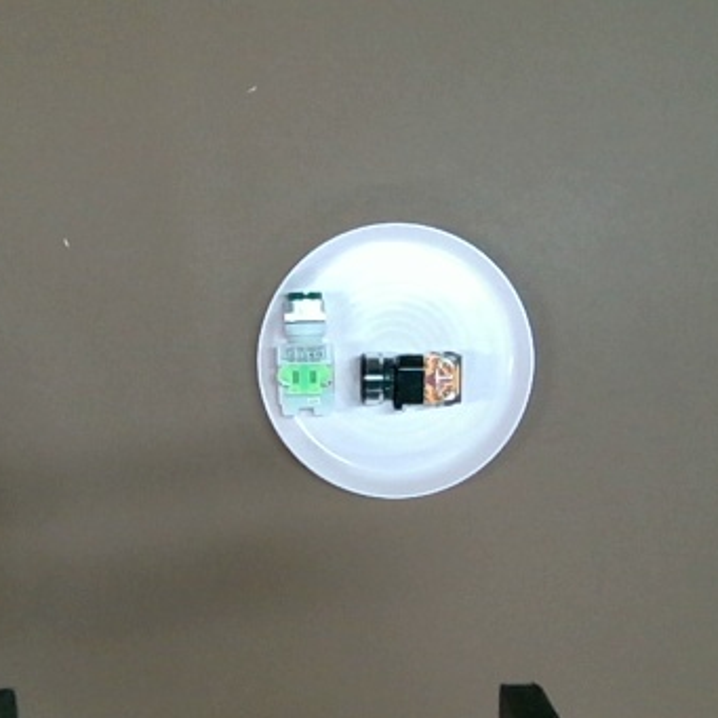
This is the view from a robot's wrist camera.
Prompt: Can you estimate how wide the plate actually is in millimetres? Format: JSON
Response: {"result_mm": 185}

